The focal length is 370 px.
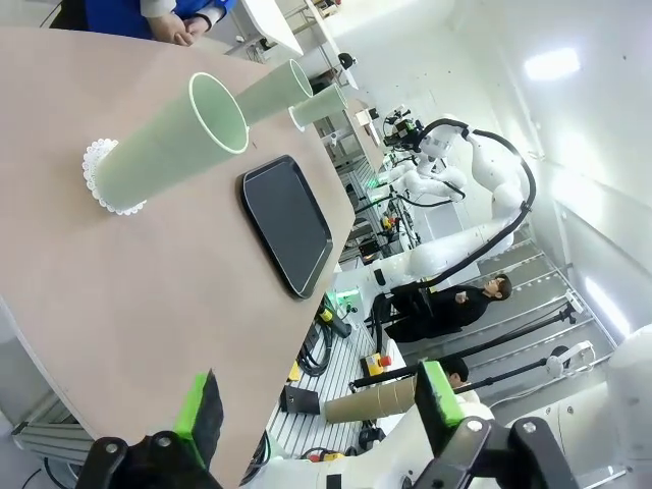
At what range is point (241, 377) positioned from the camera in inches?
18.11

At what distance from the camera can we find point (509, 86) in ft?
12.108

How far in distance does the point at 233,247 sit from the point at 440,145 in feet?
3.065

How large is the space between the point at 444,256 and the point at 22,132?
1.035 meters

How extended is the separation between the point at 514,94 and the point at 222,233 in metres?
4.364

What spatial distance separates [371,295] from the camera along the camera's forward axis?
1194mm

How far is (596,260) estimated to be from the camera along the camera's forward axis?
127.97 inches

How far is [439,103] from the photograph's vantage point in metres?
4.435

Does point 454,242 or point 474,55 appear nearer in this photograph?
point 454,242

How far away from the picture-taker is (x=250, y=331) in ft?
1.708

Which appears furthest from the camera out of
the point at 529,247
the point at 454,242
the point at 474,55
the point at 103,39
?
the point at 529,247

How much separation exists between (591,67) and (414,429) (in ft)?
10.677

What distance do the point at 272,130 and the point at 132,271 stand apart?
0.673 m

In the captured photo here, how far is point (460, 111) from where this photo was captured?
442.5cm

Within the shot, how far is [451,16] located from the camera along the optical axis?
3978 mm

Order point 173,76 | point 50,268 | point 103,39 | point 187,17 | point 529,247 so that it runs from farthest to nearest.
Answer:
point 529,247, point 187,17, point 173,76, point 103,39, point 50,268

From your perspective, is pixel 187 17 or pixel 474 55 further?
pixel 474 55

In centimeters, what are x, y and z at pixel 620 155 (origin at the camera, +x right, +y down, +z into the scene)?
(253.8, -82.0, 229.8)

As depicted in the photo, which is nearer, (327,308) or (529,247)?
(327,308)

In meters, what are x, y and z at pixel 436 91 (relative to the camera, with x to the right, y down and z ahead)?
(1.536, -2.128, 4.396)

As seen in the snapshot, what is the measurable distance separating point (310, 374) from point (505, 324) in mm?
3741

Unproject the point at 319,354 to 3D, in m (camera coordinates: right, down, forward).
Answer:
(-0.002, 0.285, 1.012)

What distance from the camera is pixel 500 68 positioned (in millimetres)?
3680
